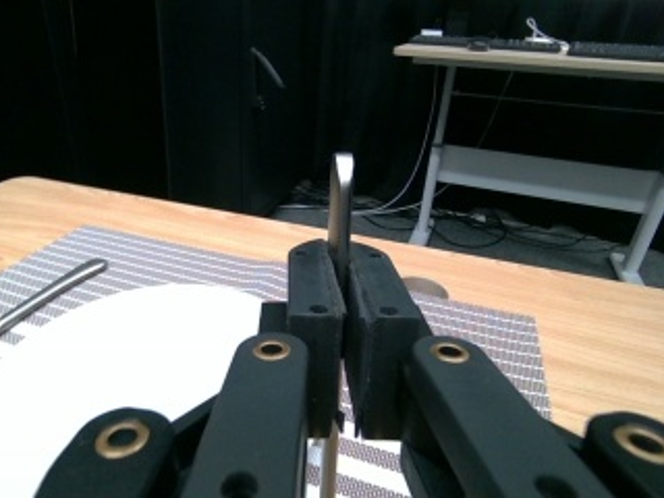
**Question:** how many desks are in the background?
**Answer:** Just one

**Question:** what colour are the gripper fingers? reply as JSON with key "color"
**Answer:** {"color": "black"}

**Question:** quick check: the plate seen at x=115, y=374 or pixel x=631, y=169 closer to cam?
**Answer:** The plate seen at x=115, y=374.

**Question:** How distant is pixel x=252, y=137 from the plate seen at x=115, y=374 (metres)?
**Answer:** About 1.36 m.

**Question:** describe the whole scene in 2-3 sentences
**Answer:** A gripper is holding a thin metal utensil upright over a light wood table. On the table is a grey and white patterned placemat with a round white plate and another metal utensil handle to the left. Behind it are dark curtains or panels, a desk with keyboards on top, and loose cables on the floor.

